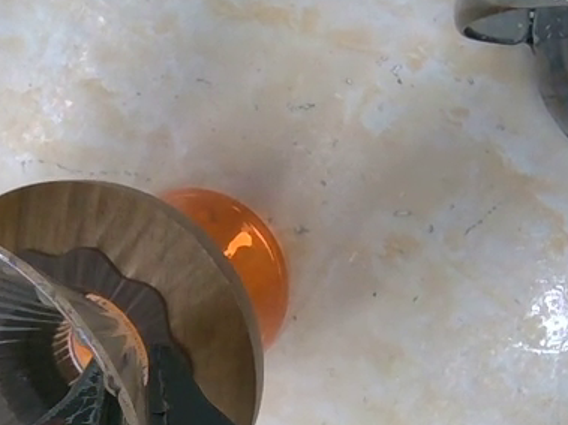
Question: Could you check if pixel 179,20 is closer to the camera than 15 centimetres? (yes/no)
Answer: no

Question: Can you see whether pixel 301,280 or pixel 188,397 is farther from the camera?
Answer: pixel 301,280

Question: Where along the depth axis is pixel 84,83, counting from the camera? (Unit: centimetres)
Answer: 30.2

